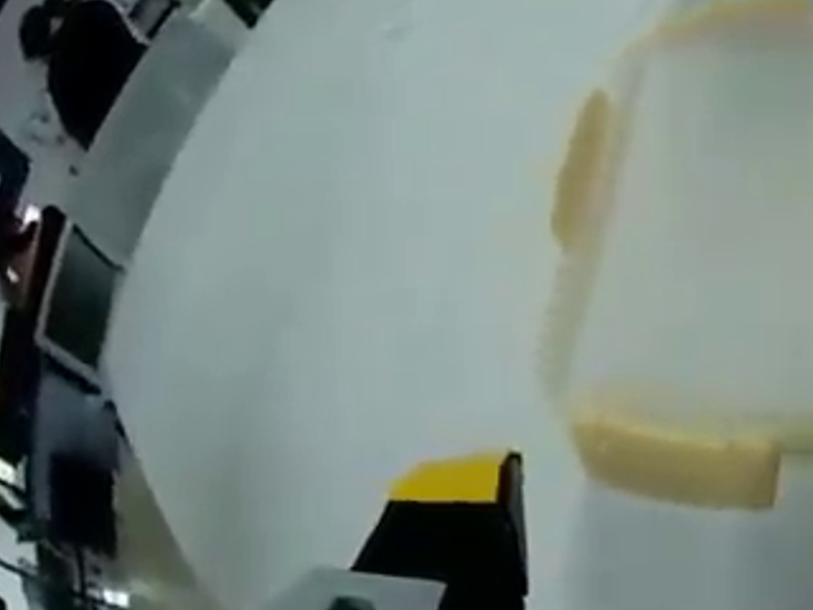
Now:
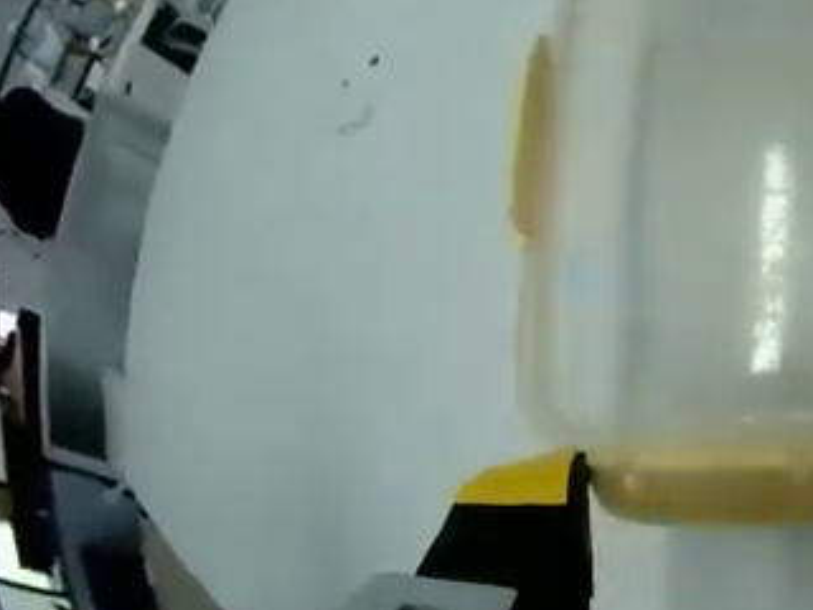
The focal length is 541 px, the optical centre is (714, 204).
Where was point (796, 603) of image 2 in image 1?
[702, 531]
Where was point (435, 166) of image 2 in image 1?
[458, 63]
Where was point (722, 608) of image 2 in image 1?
[612, 523]
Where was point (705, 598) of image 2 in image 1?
[595, 505]
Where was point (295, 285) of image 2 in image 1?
[304, 168]
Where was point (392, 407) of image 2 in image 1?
[351, 270]
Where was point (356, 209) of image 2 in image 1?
[378, 101]
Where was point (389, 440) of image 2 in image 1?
[338, 302]
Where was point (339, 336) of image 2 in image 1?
[326, 208]
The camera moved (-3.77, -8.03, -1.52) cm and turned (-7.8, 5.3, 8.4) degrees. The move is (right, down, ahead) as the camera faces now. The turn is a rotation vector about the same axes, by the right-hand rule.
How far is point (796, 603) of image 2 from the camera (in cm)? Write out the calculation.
In image 1: (702, 531)
Lens distortion: too large to triangulate
Depth ≈ 17.3 cm
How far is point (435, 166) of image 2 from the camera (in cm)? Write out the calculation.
In image 1: (458, 63)
Lens distortion: too large to triangulate
Depth ≈ 29.5 cm
